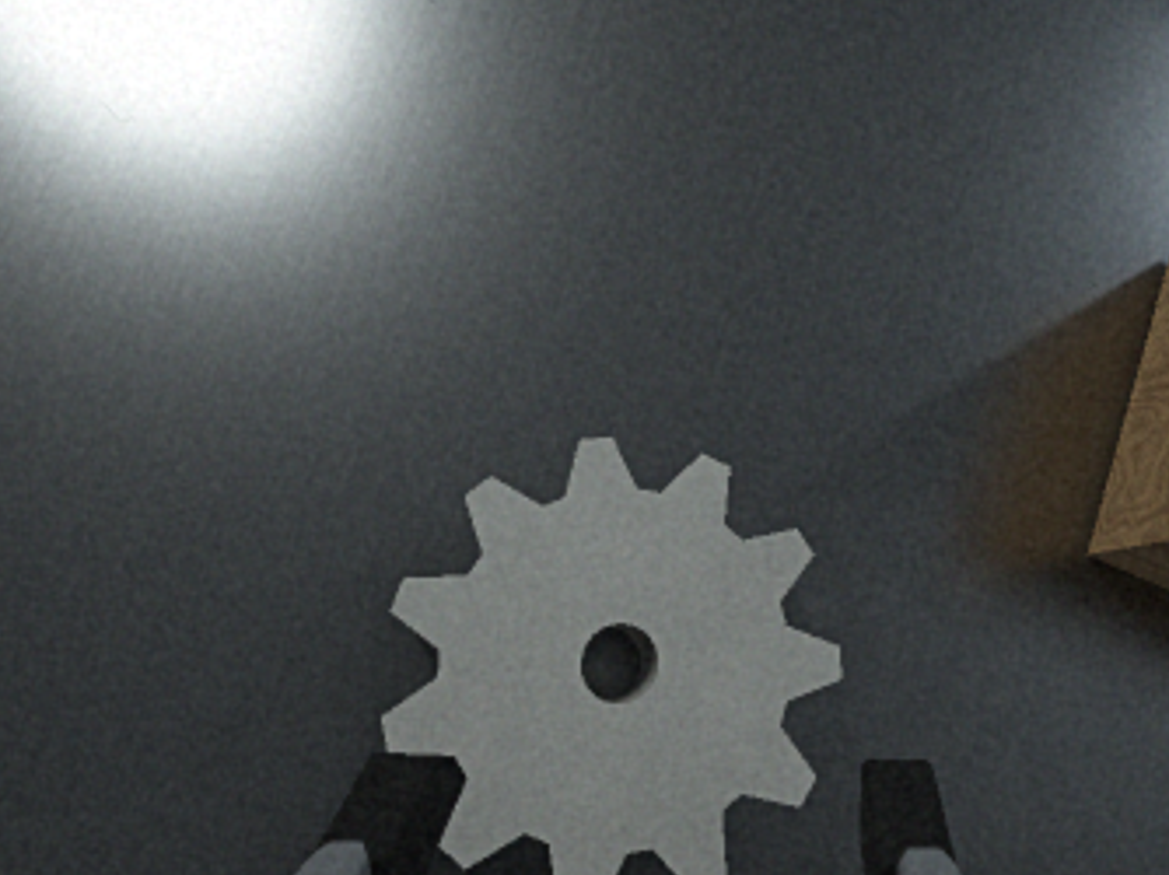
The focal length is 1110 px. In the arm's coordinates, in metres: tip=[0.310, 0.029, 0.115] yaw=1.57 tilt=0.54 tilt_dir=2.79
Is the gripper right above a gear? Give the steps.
Gear: pixel (582, 743)
Where the gripper would land: (623, 766)
Error right in the image ≈ -0.005 m
Error up in the image ≈ 0.003 m
Image right, in the arm's axes = (cos(yaw), sin(yaw)) = (cos(1.57), sin(1.57)) = (0.001, 1.000)
Image up, in the arm's axes = (-sin(yaw), cos(yaw)) = (-1.000, 0.001)
Move = error right · image right + error up · image up = -0.005 · (0.001, 1.000) + 0.003 · (-1.000, 0.001) = (-0.003, -0.005) m
New position = tip + move = (0.310, 0.029) + (-0.003, -0.005) = (0.307, 0.024) m
Length of the move = √((-0.003)² + (-0.005)²) = 0.006 m
Lined up (within 0.02 m)? 0.006 < 0.02, so yes
